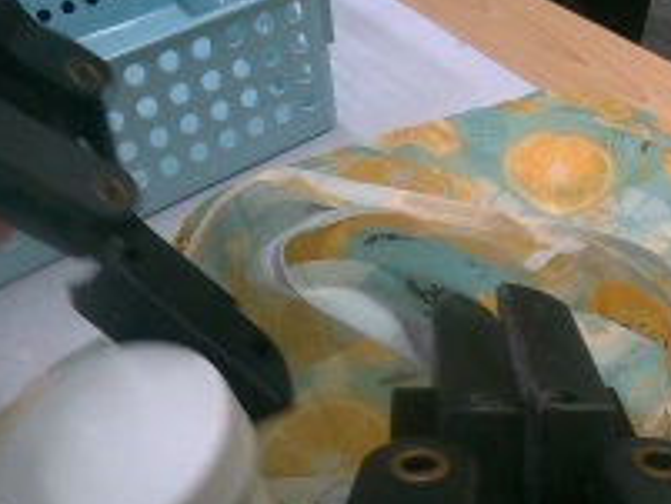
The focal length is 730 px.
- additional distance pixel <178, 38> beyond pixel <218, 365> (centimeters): 19.7
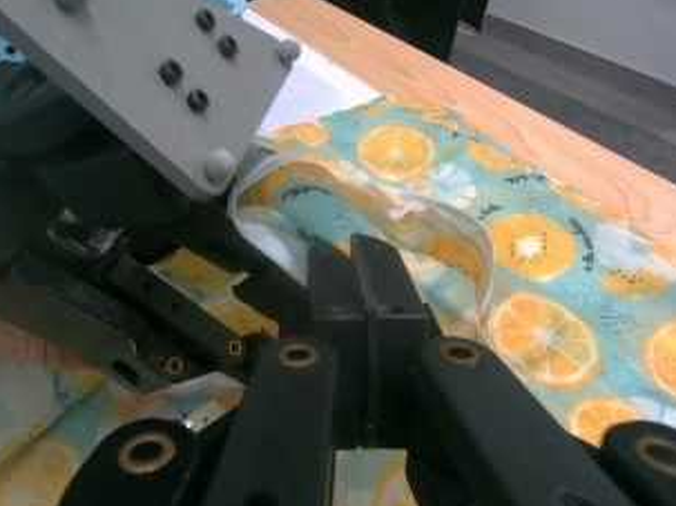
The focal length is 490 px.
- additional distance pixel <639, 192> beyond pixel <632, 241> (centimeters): 6.7
